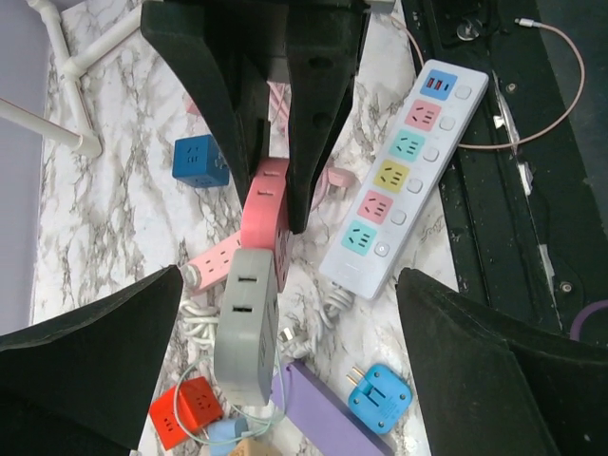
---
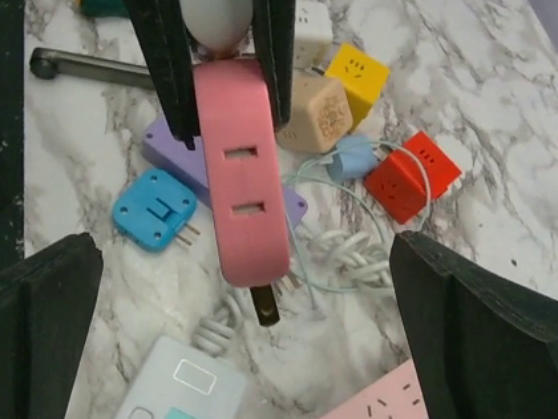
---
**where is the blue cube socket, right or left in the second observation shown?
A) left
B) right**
A

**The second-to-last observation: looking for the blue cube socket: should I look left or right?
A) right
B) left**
B

